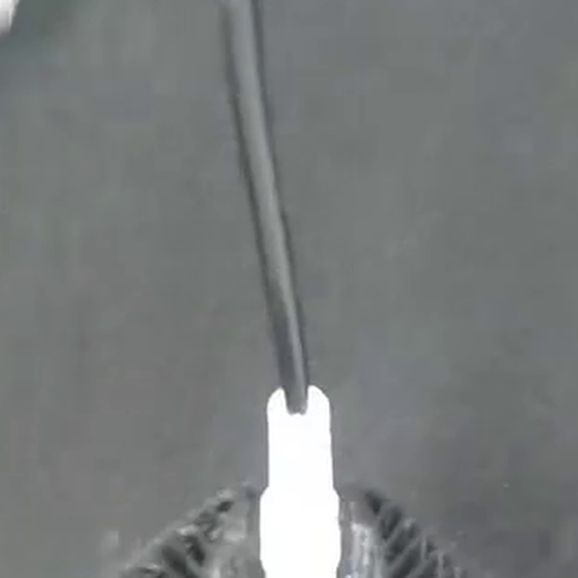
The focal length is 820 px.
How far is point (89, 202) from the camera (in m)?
0.178
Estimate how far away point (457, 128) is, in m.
0.184
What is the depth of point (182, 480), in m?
0.198
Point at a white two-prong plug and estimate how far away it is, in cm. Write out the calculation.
Location: (297, 568)
Endpoints: (260, 548), (340, 548)
Span in pixels = 340 - 260 = 80 px
True span ≈ 1.2 cm
Distance = focal length × true span / span in pixels = 820 × 1.2 / 80 = 12.3 cm
